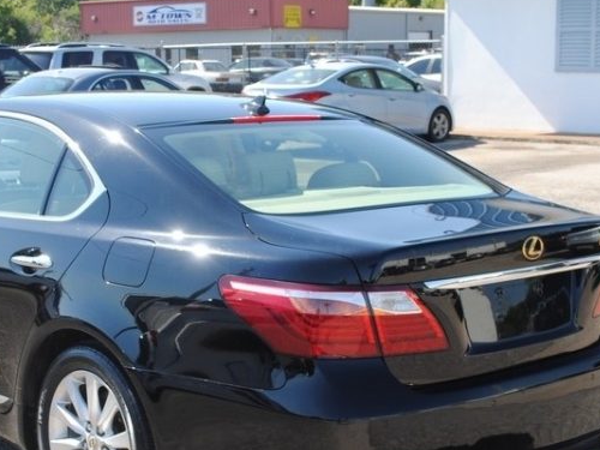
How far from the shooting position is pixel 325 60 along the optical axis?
22670 millimetres

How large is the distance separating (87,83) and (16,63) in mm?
3100

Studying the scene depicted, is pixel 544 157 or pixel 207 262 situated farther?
pixel 544 157

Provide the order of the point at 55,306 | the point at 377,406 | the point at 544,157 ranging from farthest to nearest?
the point at 544,157, the point at 55,306, the point at 377,406

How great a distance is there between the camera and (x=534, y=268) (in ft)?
13.4

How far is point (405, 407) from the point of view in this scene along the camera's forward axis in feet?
12.0

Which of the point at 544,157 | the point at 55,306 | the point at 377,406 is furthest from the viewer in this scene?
the point at 544,157

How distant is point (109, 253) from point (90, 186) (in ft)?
1.30

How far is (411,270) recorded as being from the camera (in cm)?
375

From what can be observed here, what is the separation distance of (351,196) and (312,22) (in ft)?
188

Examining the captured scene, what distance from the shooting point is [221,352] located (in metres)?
3.79

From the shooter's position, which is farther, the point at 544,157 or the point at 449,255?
the point at 544,157

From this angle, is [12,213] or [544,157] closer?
[12,213]

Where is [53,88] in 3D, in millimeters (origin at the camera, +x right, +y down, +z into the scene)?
(-3373, -1873, 16690)

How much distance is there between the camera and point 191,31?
62.3 m

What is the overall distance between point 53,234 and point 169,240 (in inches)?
24.5

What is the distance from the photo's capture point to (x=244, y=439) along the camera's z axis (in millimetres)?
3757

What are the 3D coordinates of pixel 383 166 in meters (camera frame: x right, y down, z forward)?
(0.33, -0.23, 4.88)

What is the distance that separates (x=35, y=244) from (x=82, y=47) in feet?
59.5

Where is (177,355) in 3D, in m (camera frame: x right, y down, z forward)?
(-0.39, 0.42, 3.90)

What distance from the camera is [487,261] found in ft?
12.9

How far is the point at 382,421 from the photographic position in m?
3.63

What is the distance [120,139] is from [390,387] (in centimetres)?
152
